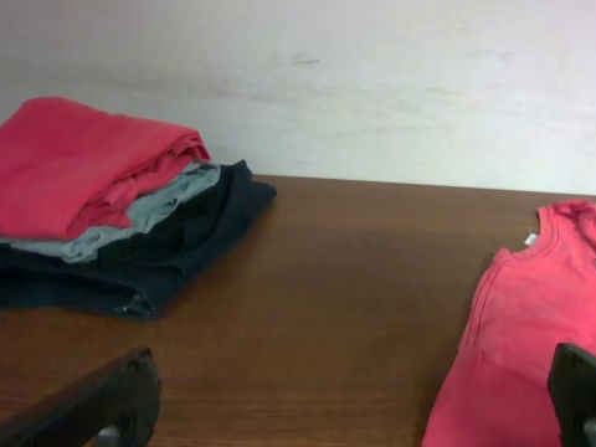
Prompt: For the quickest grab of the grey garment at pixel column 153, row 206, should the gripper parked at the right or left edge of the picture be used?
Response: left

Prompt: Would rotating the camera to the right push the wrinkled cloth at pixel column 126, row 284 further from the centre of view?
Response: yes

